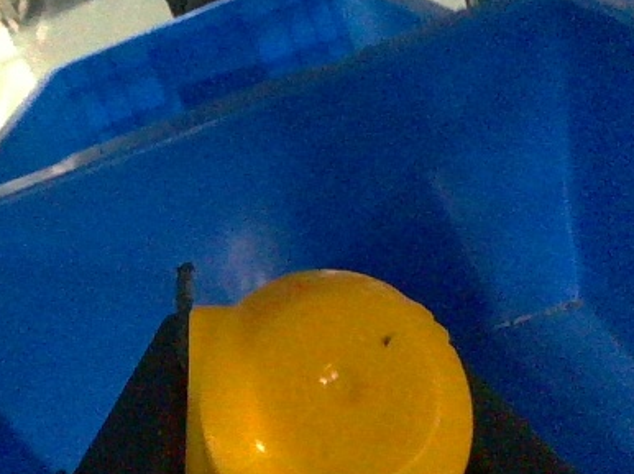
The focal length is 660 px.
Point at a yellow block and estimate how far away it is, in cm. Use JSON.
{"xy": [332, 415], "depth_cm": 6.3}
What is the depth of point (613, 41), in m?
0.24
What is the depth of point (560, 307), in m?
0.34
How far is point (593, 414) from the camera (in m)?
0.29
